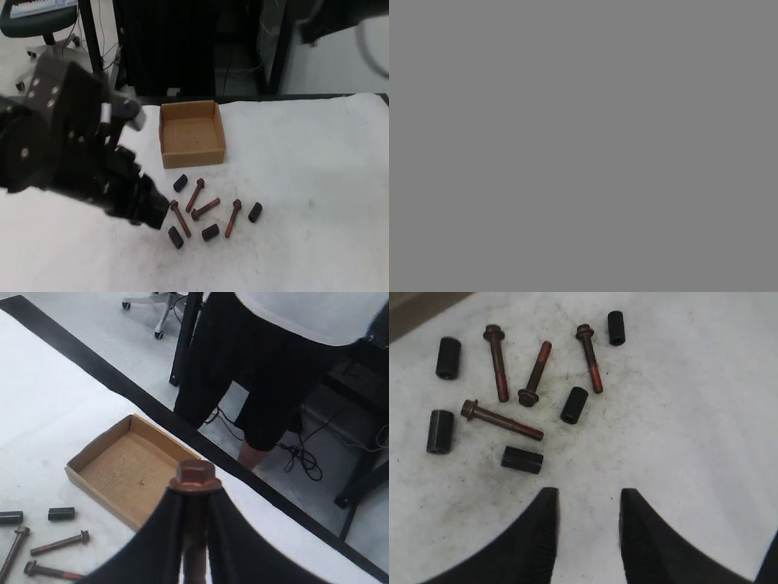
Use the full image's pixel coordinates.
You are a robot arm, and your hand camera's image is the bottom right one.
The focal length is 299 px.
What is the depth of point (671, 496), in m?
0.302
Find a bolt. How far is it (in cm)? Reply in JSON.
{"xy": [503, 420], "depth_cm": 26.9}
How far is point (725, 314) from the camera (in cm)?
41.3
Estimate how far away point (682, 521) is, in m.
0.296
